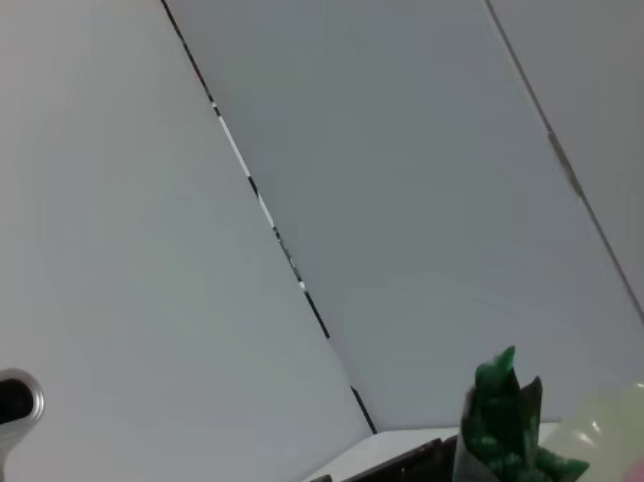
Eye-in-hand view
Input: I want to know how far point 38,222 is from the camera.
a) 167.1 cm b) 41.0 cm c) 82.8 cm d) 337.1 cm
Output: c
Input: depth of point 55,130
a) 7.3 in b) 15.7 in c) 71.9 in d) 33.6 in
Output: d
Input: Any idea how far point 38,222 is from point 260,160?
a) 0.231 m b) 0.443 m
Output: a
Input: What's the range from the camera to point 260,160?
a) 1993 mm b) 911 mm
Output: b
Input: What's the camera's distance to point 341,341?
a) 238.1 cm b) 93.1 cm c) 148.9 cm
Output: b
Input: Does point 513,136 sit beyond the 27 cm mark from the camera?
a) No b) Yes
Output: b
